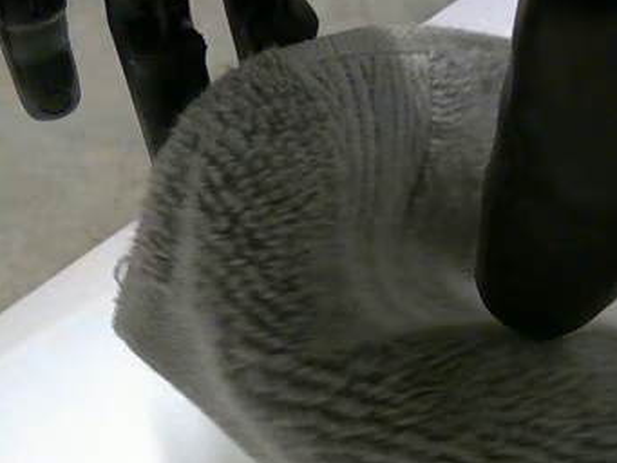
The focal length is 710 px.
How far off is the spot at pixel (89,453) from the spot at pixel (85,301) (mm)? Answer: roughly 223 millimeters
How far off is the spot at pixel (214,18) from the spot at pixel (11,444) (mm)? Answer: roughly 412 millimeters
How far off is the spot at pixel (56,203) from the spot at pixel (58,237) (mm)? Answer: roughly 33 millimeters
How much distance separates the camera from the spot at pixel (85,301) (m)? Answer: Roughly 0.538 meters from the viewpoint.
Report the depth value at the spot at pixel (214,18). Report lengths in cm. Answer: The depth is 64.9 centimeters.
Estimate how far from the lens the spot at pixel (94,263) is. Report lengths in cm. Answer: Approximately 61.9 centimeters.
